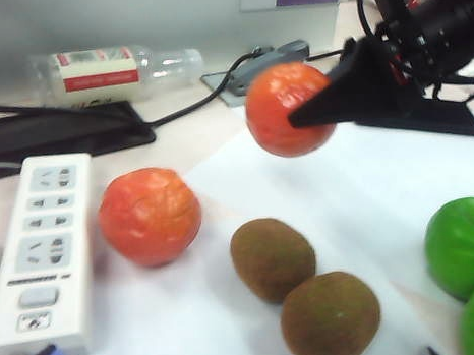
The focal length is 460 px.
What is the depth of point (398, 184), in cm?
49.5
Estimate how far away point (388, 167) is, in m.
0.519
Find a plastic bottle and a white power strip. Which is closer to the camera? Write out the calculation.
Plastic bottle: at (83, 77), depth ≈ 50.9 cm
White power strip: at (43, 308), depth ≈ 28.7 cm
Depths: 28.7 < 50.9
Answer: white power strip
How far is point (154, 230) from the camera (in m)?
0.340
